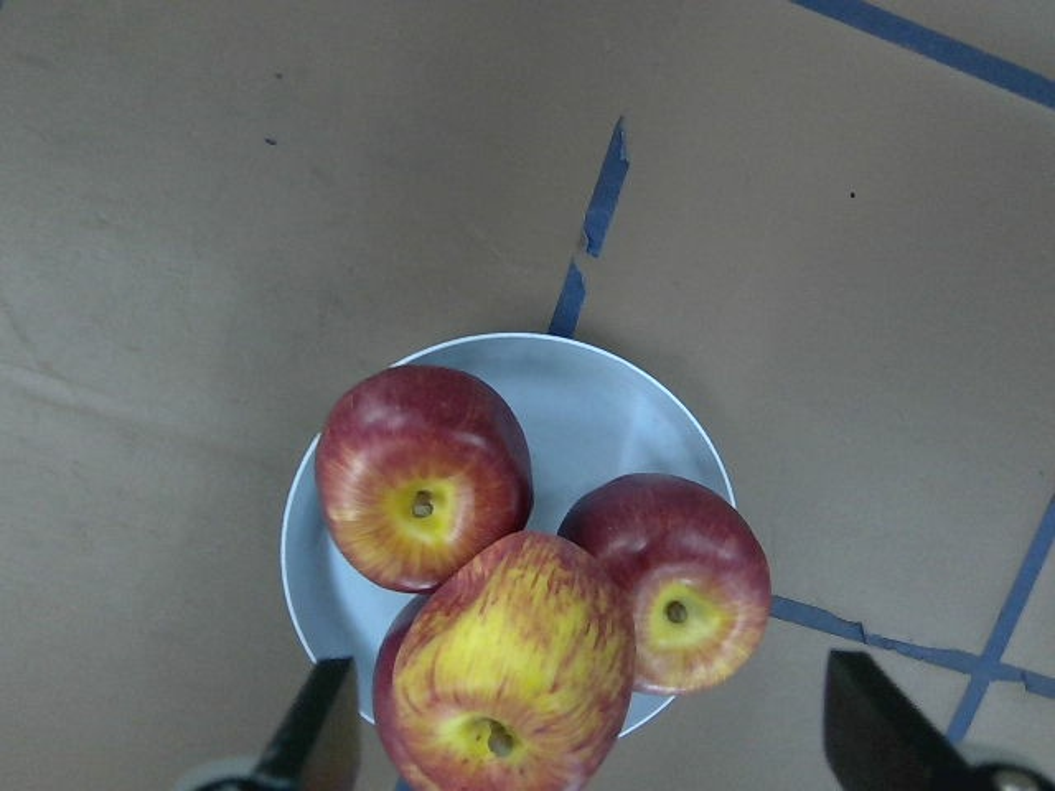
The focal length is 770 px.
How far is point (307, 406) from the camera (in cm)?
30.9
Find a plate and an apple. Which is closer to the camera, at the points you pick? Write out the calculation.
Plate: at (599, 421), depth ≈ 31.3 cm
Apple: at (422, 460), depth ≈ 24.3 cm
Comparison: 24.3 < 31.3
Closer: apple
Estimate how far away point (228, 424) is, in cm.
30.8
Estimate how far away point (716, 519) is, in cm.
26.5
